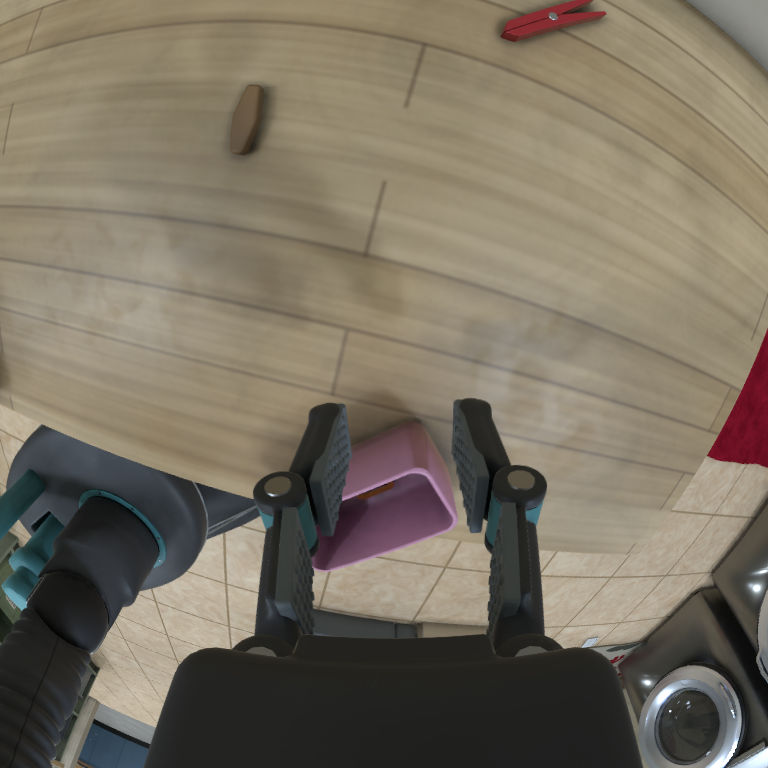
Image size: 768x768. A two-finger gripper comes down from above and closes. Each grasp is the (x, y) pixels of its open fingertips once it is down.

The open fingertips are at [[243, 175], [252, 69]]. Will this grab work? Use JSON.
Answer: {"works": true}

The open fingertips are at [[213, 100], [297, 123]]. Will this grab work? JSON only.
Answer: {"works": true}

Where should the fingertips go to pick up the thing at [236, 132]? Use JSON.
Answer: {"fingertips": [[220, 120], [281, 122]]}

